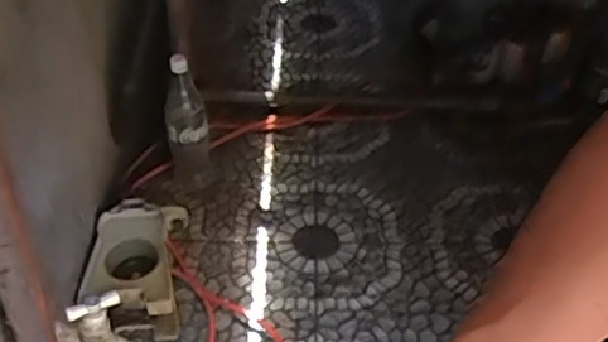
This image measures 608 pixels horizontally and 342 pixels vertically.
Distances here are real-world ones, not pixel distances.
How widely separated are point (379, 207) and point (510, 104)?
0.447 metres

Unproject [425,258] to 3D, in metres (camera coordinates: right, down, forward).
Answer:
(0.240, 0.172, 1.447)

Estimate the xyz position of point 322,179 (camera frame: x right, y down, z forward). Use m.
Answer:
(0.040, 0.019, 1.608)

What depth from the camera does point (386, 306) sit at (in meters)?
1.368

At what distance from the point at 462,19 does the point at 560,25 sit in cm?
22.9

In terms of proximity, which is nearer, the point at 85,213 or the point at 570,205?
the point at 570,205

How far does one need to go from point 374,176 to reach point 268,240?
295 millimetres

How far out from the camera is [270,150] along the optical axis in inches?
65.95

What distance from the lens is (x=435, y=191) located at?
1.588 metres

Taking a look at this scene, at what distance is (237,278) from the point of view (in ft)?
4.678

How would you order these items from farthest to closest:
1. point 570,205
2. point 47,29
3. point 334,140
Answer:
point 334,140
point 47,29
point 570,205

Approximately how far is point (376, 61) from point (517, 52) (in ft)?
1.186

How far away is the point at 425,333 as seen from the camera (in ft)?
4.296

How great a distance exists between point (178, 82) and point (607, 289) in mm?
1133

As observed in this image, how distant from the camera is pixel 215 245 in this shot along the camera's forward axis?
1483 millimetres

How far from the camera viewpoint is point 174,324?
133.6cm

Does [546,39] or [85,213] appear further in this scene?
[546,39]

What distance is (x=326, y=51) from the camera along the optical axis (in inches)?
77.82

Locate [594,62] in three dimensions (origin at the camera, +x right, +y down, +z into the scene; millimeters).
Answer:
(655, -244, 1669)

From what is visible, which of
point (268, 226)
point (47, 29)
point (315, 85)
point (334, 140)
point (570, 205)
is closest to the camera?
point (570, 205)

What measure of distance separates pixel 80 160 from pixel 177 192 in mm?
287

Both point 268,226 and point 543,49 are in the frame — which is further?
point 543,49

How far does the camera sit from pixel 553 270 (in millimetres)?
397
